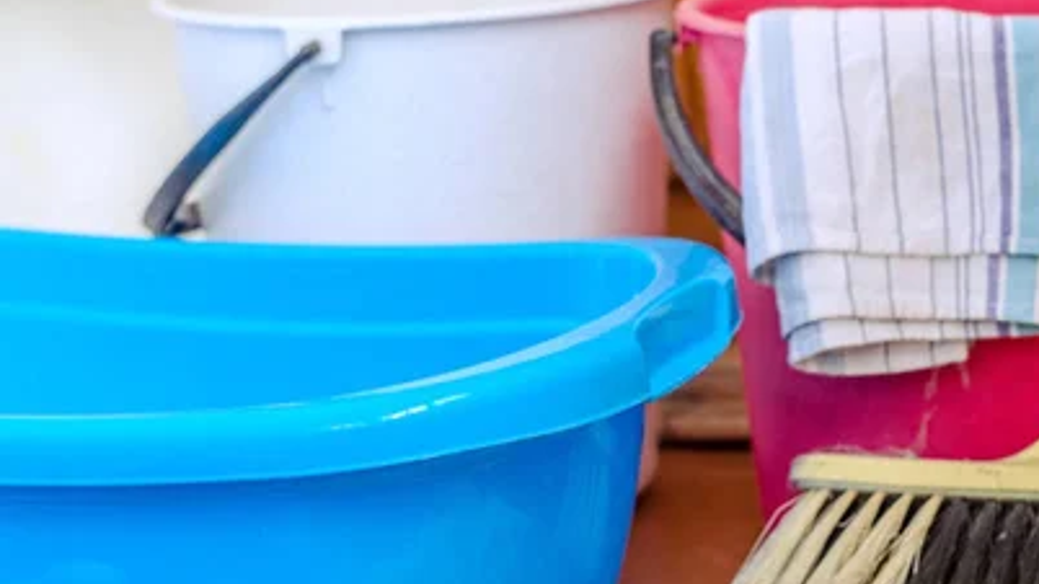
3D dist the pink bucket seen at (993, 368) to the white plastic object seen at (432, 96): 0.3 m
